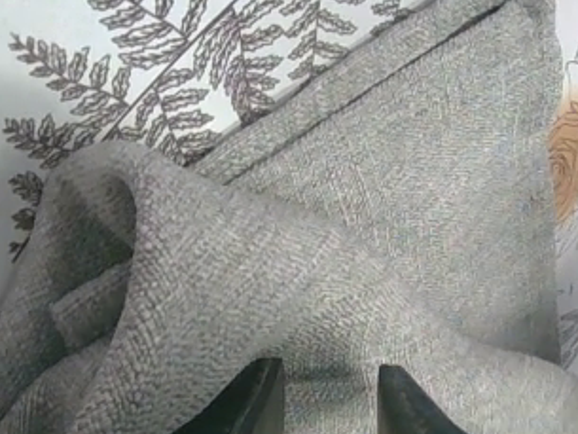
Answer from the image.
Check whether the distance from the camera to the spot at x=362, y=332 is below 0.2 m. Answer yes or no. yes
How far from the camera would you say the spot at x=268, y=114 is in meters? 0.142
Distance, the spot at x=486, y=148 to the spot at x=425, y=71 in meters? 0.037
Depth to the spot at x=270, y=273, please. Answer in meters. 0.131
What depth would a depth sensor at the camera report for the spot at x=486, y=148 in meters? 0.191
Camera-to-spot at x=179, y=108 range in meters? 0.130
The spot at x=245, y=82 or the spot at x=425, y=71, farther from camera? spot at x=425, y=71
